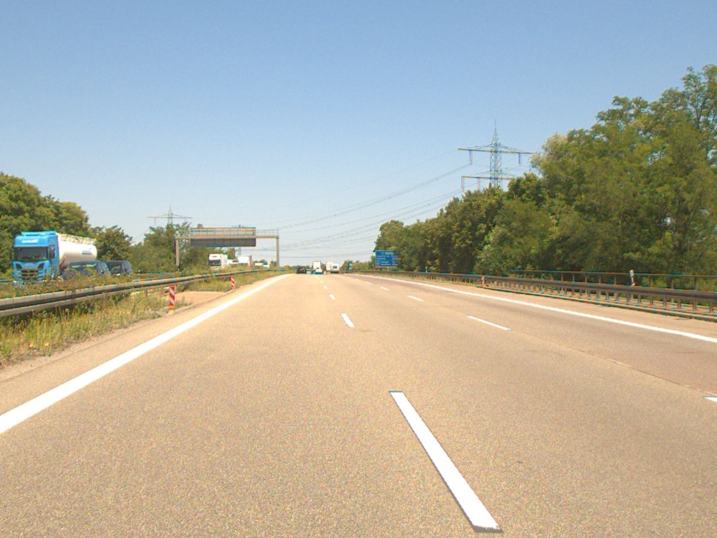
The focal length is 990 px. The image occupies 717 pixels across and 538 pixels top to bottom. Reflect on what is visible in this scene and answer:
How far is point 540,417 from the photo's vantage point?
9.90m

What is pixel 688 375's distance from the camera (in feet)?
45.5

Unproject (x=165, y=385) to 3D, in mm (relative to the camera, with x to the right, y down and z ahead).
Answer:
(-2360, 1354, 12080)

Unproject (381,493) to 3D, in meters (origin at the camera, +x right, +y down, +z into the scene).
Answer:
(0.15, 1.41, 6.53)

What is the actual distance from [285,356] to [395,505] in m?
9.69

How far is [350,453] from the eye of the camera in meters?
7.90

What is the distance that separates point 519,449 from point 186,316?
18830 millimetres

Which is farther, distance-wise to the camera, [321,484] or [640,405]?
[640,405]

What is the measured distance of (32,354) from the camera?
51.7 feet

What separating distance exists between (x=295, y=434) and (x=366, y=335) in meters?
11.9

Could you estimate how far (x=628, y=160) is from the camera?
63.1 meters

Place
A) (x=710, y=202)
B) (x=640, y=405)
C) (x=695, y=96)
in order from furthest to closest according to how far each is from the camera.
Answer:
(x=695, y=96) > (x=710, y=202) > (x=640, y=405)

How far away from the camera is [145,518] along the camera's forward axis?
19.2 feet

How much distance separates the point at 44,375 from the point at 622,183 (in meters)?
45.8

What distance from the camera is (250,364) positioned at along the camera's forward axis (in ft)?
47.9

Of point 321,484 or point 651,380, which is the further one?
point 651,380

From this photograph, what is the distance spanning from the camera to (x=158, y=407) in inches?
408

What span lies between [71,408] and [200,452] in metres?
2.98

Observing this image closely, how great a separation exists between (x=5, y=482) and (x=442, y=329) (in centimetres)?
1621

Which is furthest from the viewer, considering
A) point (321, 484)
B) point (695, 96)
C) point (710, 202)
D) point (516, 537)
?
point (695, 96)

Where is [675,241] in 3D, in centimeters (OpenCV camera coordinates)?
(1816, -152, 5647)

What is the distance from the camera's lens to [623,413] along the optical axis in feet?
33.6

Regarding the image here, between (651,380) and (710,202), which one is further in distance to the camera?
(710,202)
